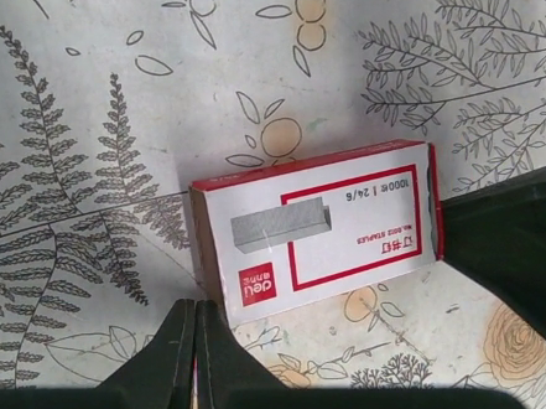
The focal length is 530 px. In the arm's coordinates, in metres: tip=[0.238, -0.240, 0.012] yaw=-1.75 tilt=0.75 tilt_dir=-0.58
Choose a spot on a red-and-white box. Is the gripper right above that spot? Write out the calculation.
Red-and-white box: pixel (317, 226)
Spot straight below the gripper: (193, 300)
Error right in the picture ≈ 0.029 m
Error up in the picture ≈ 0.023 m
Picture right, in the arm's axes = (cos(yaw), sin(yaw)) = (cos(-1.75), sin(-1.75)) = (-0.178, -0.984)
Picture up, in the arm's axes = (-sin(yaw), cos(yaw)) = (0.984, -0.178)
Move = error right × picture right + error up × picture up = 0.029 × (-0.178, -0.984) + 0.023 × (0.984, -0.178) = (0.017, -0.033) m
New position = tip + move = (0.238, -0.240) + (0.017, -0.033) = (0.255, -0.273) m
Distance to move = √(0.017² + (-0.033)²) = 0.037 m
Lined up (within 0.02 m)? 0.037 ≥ 0.02, so no
